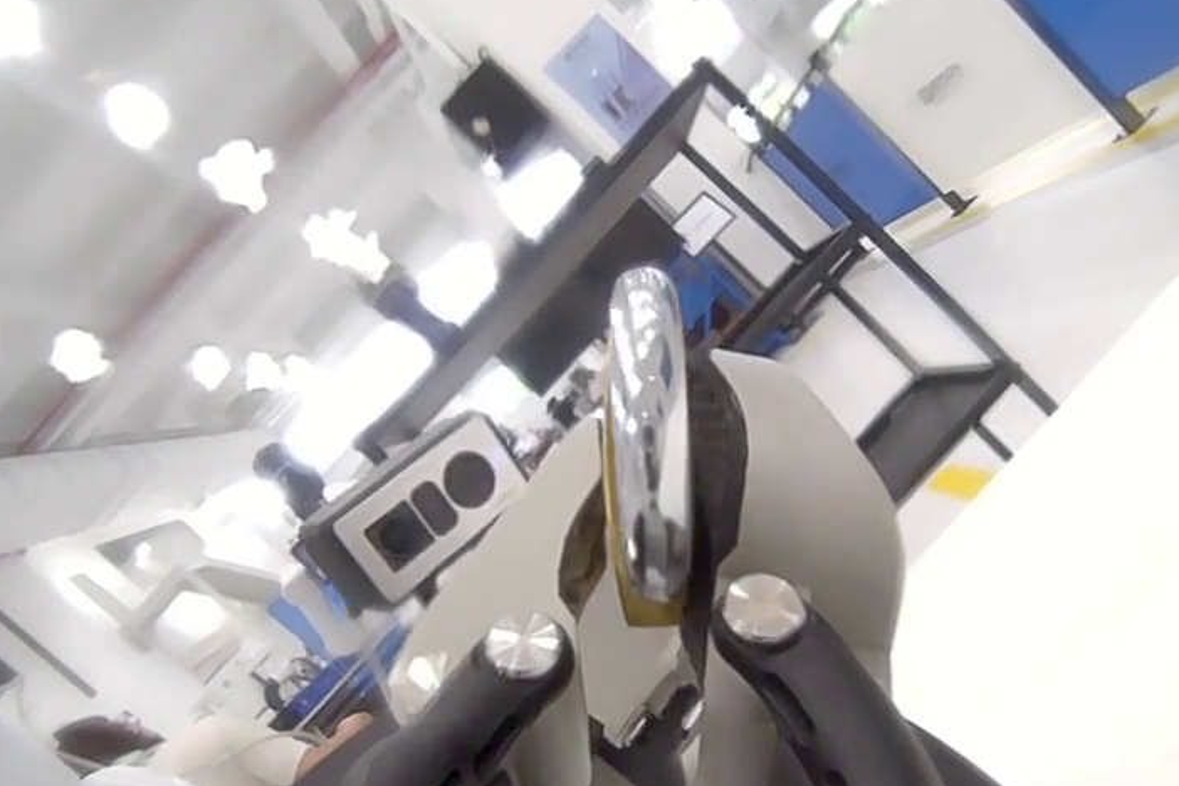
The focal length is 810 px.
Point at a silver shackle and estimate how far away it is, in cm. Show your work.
Pixel: (642, 373)
Edges: (601, 447), (687, 445)
Size in pixels = √((687 - 601)² + (447 - 445)²) = 86 px
Real size ≈ 1.1 cm
Depth = focal length × real size / size in pixels = 810 × 1.1 / 86 = 10.4 cm
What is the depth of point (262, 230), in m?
4.984
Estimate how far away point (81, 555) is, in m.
5.003
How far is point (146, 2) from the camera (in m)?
3.570
